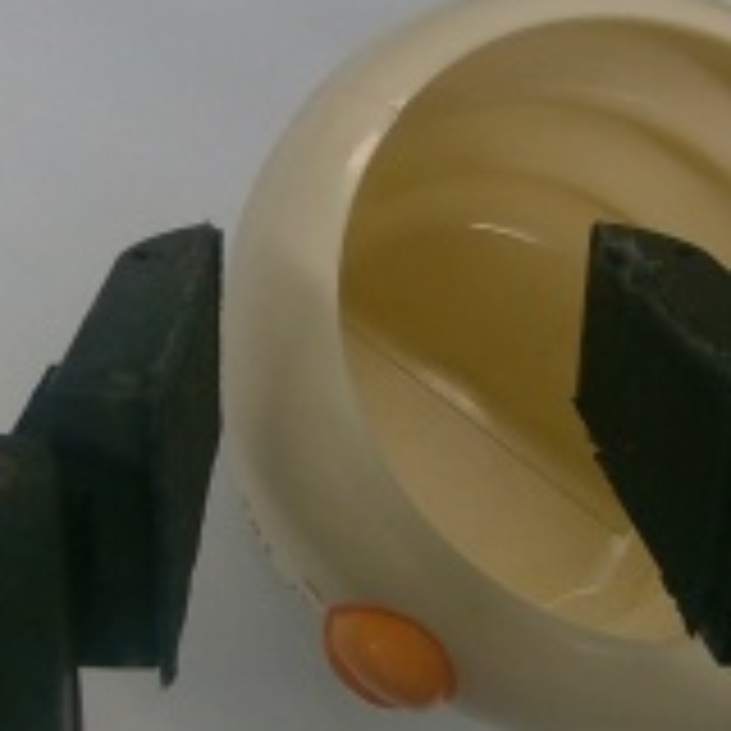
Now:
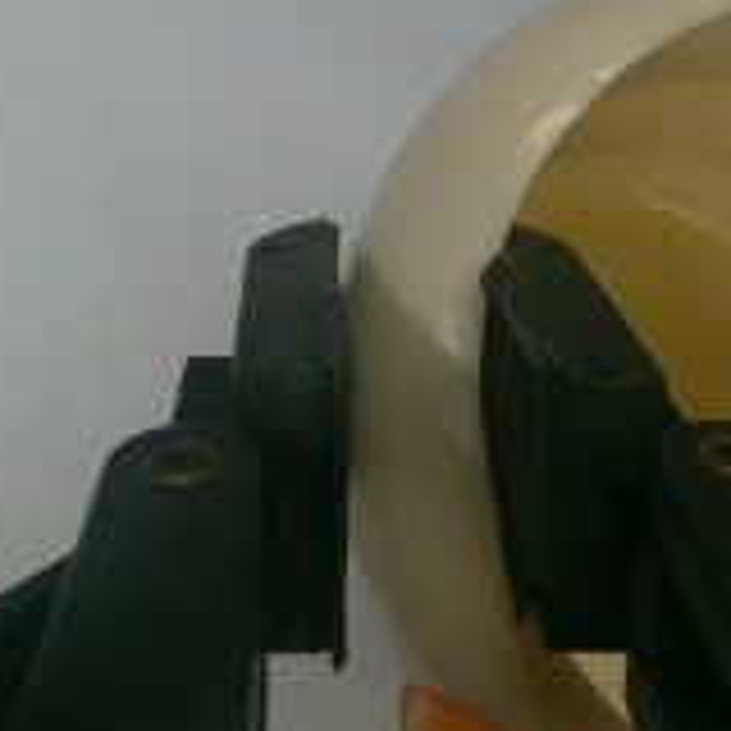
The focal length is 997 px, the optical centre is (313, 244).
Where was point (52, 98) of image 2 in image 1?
out of view
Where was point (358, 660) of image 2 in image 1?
out of view
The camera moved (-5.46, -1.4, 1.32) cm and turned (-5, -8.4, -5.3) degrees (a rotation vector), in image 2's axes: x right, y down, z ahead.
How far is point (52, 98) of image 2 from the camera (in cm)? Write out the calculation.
Same point in image 1: out of view, so can't triangulate
Depth ≈ 21.9 cm
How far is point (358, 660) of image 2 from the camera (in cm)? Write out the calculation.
Same point in image 1: out of view, so can't triangulate
Depth ≈ 19.1 cm
